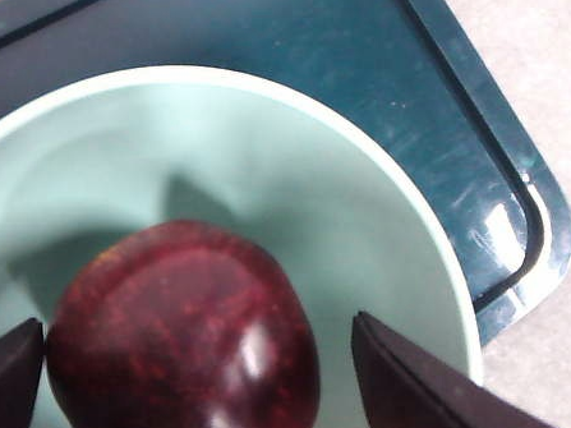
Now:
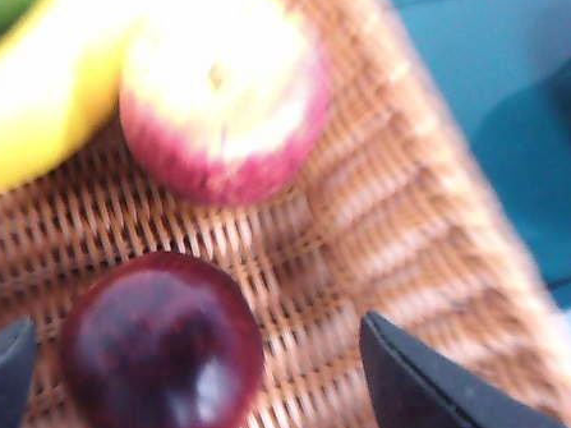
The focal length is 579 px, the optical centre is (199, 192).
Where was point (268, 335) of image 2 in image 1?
out of view
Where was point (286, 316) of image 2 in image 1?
out of view
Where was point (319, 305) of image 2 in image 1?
out of view
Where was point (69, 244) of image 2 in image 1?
out of view
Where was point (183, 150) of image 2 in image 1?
out of view
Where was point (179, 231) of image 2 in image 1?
out of view
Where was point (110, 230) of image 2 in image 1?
out of view
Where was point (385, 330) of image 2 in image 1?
on the gripper
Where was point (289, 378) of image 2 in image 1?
out of view
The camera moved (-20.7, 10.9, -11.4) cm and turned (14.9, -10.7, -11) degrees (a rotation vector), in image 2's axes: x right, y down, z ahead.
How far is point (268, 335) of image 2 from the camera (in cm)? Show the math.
In image 1: out of view, so can't triangulate
Depth ≈ 21.3 cm
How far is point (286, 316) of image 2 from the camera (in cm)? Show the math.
In image 1: out of view, so can't triangulate
Depth ≈ 21.7 cm
